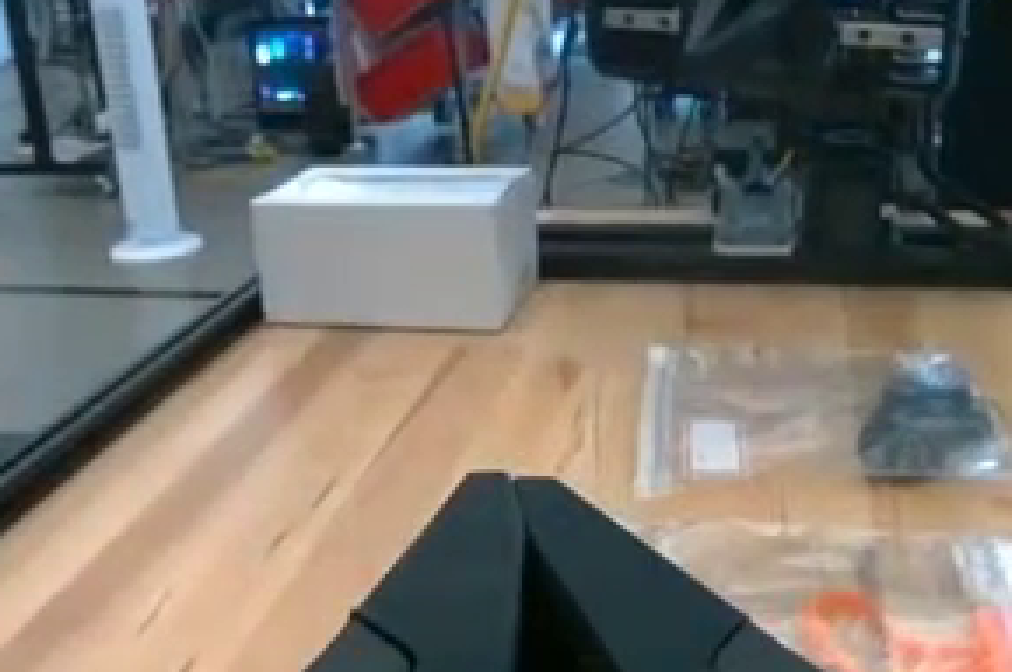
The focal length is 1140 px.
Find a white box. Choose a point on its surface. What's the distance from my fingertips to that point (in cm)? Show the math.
Where the fingertips would meet: at (524, 534), depth ≈ 11.0 cm
White box: at (390, 243), depth ≈ 68.1 cm
Ahead = object depth - fingertip depth = 68.1 - 11.0 = 57.1 cm
Right of the fingertips ≈ -2.7 cm
Down from the fingertips ≈ -7.5 cm
Distance = sqrt(ahead^2 + right^2 + down^2) = sqrt(57.1^2 + (-2.7)^2 + (-7.5)^2) = 57.7 cm
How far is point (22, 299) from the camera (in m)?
2.795
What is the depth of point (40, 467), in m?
0.495
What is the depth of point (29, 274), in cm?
294.9
